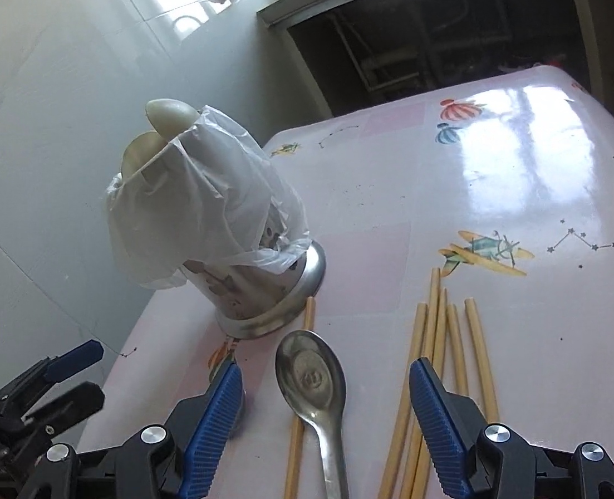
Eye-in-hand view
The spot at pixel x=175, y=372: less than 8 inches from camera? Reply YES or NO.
NO
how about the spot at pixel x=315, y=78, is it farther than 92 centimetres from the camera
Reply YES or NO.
YES
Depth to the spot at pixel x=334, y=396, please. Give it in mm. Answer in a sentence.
The range from the camera to the spot at pixel x=334, y=396 is 191 millimetres.
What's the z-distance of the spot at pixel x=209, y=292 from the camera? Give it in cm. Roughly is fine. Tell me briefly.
The spot at pixel x=209, y=292 sits 27 centimetres from the camera.
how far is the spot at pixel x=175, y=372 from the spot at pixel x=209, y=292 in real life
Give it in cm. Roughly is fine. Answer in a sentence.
The estimated distance from the spot at pixel x=175, y=372 to the spot at pixel x=209, y=292 is 10 centimetres.
